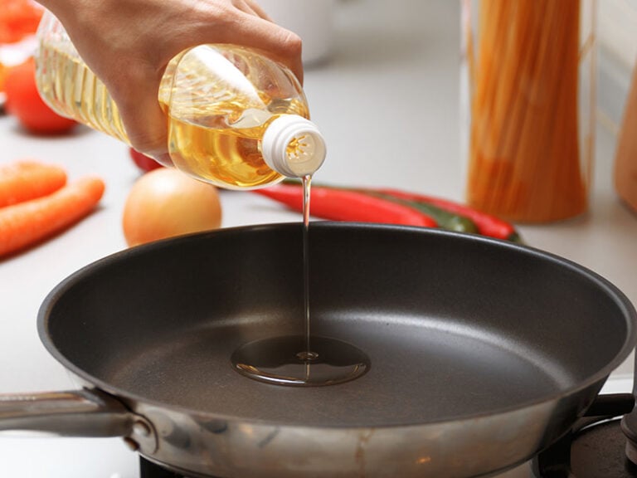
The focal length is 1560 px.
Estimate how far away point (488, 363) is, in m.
0.901
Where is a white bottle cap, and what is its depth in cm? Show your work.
Location: (293, 146)
Opposite edges: (268, 127), (320, 166)
Apparent size = sqrt((320 - 268)**2 + (166 - 127)**2) = 65 px
Real size ~ 3.5 cm
Distance = focal length * real size / apparent size = 1560 * 3.5 / 65 = 84.0 cm
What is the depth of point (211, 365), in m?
0.896
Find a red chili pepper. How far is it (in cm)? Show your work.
Location: (347, 206)
Opposite edges: (254, 191), (435, 221)
Apparent size = sqrt((435 - 254)**2 + (221 - 191)**2) = 183 px
Real size ~ 14.3 cm
Distance = focal length * real size / apparent size = 1560 * 14.3 / 183 = 121.9 cm
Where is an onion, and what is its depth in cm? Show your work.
Location: (169, 207)
Opposite edges: (123, 215), (218, 198)
Apparent size = sqrt((218 - 123)**2 + (215 - 198)**2) = 97 px
Real size ~ 6.8 cm
Distance = focal length * real size / apparent size = 1560 * 6.8 / 97 = 109.4 cm
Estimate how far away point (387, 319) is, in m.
0.948
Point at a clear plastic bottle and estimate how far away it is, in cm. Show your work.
Location: (200, 109)
Opposite edges: (36, 64), (324, 143)
Apparent size = sqrt((324 - 36)**2 + (143 - 64)**2) = 299 px
Real size ~ 17.2 cm
Distance = focal length * real size / apparent size = 1560 * 17.2 / 299 = 89.7 cm
